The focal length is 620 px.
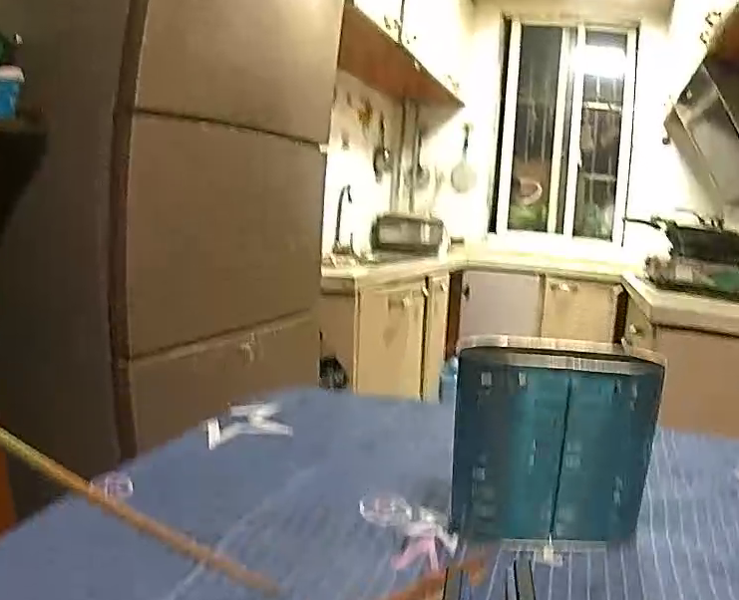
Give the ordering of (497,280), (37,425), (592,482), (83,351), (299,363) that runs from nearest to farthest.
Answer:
(592,482) → (83,351) → (37,425) → (299,363) → (497,280)

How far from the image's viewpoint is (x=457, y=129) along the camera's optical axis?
3.447m

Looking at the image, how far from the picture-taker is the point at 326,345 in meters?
1.777

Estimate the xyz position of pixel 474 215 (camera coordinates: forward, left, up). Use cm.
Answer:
(346.6, -58.2, 48.9)

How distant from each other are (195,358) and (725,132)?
6.968 ft

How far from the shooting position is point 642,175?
3.197m

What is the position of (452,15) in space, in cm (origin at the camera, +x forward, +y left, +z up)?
(289.7, -35.4, 147.4)

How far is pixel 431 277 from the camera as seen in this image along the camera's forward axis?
2446 millimetres

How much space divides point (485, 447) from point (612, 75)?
135.46 inches

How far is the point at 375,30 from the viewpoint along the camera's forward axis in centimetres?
211.2

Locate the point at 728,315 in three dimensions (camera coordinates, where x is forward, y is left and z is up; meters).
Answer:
(1.385, -0.909, -0.010)

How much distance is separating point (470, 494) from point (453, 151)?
3.227 meters

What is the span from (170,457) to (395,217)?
106.59 inches

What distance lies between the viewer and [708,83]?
1.927 metres

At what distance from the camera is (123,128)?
0.802 metres

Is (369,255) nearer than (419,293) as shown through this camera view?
No

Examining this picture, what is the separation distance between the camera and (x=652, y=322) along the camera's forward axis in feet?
4.768

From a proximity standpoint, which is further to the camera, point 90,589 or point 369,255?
point 369,255

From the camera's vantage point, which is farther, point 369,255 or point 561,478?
point 369,255

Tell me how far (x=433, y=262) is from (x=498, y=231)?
108.5cm

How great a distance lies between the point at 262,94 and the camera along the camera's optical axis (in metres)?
1.048

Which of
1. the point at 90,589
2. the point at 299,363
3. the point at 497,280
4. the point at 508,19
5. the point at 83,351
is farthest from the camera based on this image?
the point at 508,19

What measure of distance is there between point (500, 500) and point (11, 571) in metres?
0.364
